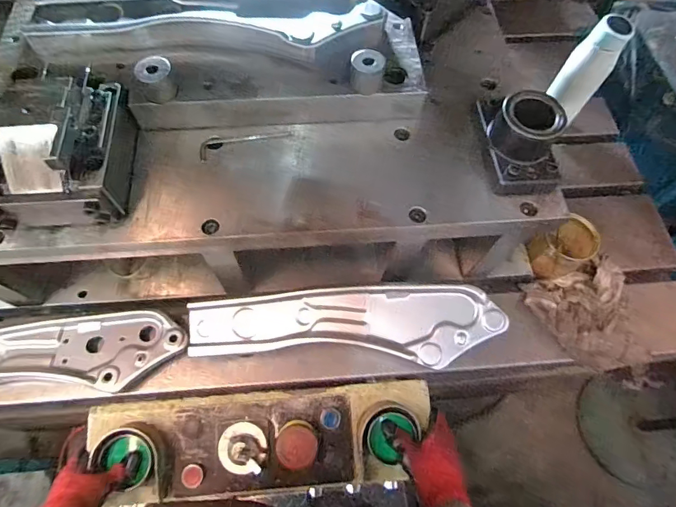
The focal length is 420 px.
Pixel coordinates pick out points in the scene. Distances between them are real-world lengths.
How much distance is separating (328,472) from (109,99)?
22.36 inches

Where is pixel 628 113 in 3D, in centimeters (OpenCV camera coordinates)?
(130.8, -63.4, 190.9)

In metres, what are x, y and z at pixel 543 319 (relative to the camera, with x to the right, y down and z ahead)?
(0.320, 0.103, 0.670)

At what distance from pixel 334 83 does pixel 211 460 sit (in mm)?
548

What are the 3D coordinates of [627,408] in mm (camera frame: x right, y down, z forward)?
(1153, 615, 1743)

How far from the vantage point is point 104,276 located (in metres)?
0.643

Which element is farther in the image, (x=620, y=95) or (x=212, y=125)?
(x=620, y=95)

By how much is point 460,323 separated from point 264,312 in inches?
10.75

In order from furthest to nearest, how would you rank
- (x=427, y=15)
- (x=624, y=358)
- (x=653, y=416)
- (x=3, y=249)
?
(x=653, y=416) > (x=624, y=358) > (x=427, y=15) > (x=3, y=249)

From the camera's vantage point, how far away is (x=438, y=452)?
57.7 cm

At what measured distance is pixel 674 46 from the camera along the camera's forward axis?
68.42 inches

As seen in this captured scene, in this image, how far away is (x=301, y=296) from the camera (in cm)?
60.2

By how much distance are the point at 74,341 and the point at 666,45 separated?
7.562ft

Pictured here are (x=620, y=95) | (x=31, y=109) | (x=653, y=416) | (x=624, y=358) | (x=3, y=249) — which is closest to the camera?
(x=31, y=109)

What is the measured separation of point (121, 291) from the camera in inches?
25.39

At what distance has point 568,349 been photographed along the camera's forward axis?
663 millimetres

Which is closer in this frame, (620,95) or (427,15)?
(427,15)

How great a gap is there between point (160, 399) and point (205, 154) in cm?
36.7

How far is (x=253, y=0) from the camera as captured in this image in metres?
0.543

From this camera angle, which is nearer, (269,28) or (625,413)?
(269,28)

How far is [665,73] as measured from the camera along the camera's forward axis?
1.751 metres

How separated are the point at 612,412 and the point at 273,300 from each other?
1792mm

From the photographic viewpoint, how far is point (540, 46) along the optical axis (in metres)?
0.849
